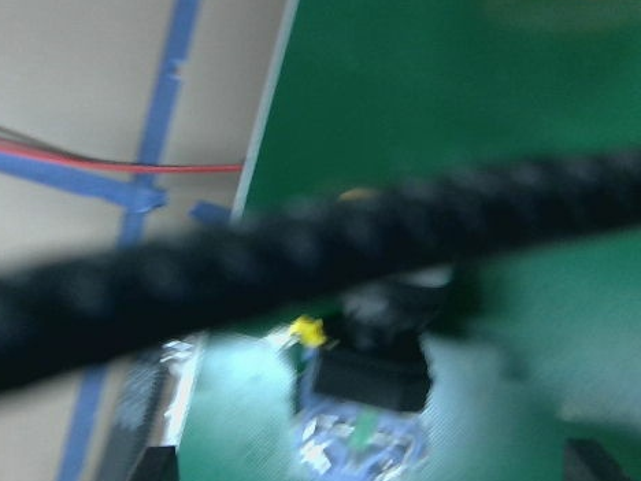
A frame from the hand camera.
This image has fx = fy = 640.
The image puts the spot at x=130, y=428 at a depth of 0.32 m.
The distance from the camera to the spot at x=176, y=144 is 0.30 m.
The spot at x=176, y=144 lies at a distance from the spot at x=636, y=395 of about 0.22 m.
The distance between the lens and the spot at x=636, y=395 is 0.23 m.
The nearer to the camera, of the spot at x=277, y=4 and the spot at x=525, y=80, is the spot at x=525, y=80.
